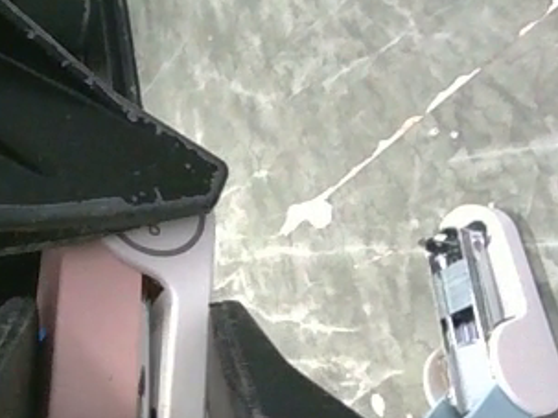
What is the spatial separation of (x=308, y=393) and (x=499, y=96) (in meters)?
0.183

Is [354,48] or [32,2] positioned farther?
[32,2]

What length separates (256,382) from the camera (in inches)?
3.94

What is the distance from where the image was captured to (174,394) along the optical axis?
13.8 cm

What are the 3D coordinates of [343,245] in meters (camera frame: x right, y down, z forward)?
(0.023, 0.014, 0.313)

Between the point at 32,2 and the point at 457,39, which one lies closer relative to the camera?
the point at 457,39

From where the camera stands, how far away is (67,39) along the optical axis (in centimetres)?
52.1

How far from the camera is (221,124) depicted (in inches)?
15.68

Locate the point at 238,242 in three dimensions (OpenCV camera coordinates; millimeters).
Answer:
(-20, 15, 374)

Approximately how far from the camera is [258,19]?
37.9 centimetres

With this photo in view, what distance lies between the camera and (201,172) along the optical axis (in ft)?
0.508

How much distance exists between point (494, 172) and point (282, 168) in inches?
4.47

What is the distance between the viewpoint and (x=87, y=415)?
13.2 cm

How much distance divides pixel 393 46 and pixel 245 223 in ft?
0.367

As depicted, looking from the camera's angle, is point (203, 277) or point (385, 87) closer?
point (203, 277)

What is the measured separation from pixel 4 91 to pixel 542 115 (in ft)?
0.536

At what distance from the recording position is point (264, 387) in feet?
0.322

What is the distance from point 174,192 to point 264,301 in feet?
0.684

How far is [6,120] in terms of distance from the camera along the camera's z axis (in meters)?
0.139

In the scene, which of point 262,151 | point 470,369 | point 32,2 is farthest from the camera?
point 32,2

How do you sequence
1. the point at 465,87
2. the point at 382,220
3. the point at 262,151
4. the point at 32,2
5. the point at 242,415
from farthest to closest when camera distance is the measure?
1. the point at 32,2
2. the point at 262,151
3. the point at 382,220
4. the point at 465,87
5. the point at 242,415

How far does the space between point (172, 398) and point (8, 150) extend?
0.052 m

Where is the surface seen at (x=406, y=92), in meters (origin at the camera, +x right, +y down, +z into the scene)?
(0.044, -0.041, 0.294)
